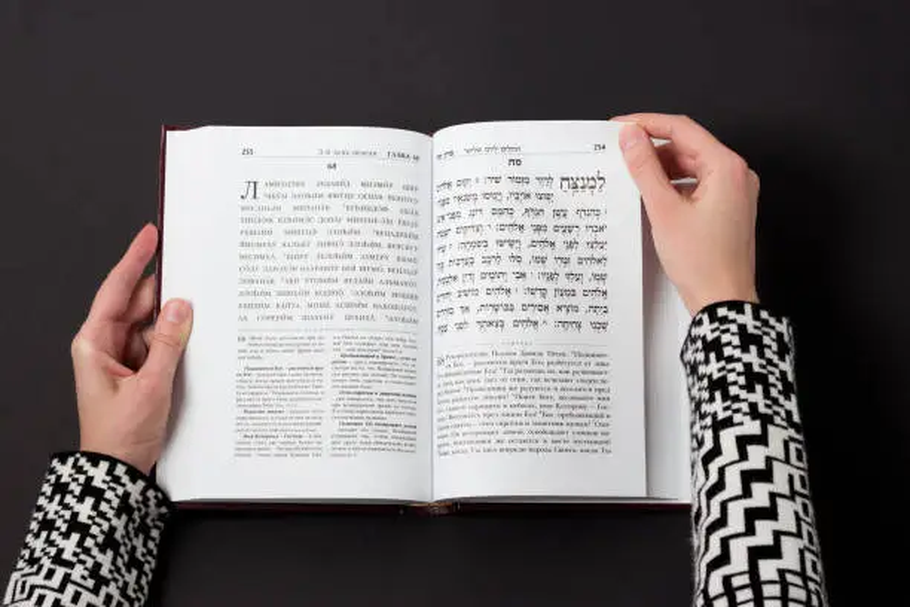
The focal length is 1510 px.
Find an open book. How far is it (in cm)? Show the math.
Location: (417, 319)
Endpoints: (162, 283), (675, 350)
Span in the image = √((675 − 162)² + (350 − 283)²) = 517 px
Physical span ≈ 31.1 cm
Distance from the camera = focal length × physical span ÷ span in the image = 1510 × 31.1 ÷ 517 = 90.8 cm
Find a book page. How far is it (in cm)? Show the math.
Location: (537, 313)
Endpoints: (531, 122), (543, 494)
Span in the image = √((543 − 531)² + (494 − 122)²) = 372 px
Physical span ≈ 22.2 cm
Distance from the camera = focal length × physical span ÷ span in the image = 1510 × 22.2 ÷ 372 = 90.1 cm
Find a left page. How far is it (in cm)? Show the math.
Location: (301, 314)
Endpoints: (295, 130), (304, 499)
Span in the image = √((304 − 295)² + (499 − 130)²) = 369 px
Physical span ≈ 22.2 cm
Distance from the camera = focal length × physical span ÷ span in the image = 1510 × 22.2 ÷ 369 = 90.8 cm
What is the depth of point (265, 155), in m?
0.927
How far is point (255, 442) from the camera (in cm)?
89.9
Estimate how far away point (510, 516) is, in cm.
92.5
